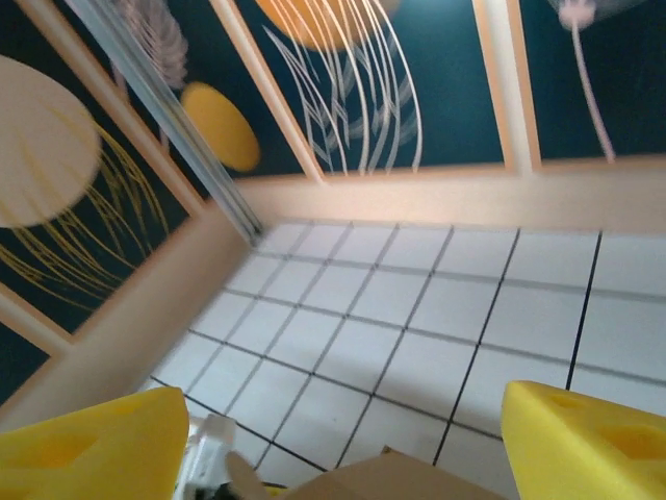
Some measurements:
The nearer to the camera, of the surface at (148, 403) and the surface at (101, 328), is the surface at (148, 403).
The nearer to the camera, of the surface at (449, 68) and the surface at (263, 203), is the surface at (449, 68).
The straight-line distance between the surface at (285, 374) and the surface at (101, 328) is thirty-eight centimetres.
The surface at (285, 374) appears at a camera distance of fifty-nine centimetres.
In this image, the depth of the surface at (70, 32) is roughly sixty-six centimetres.
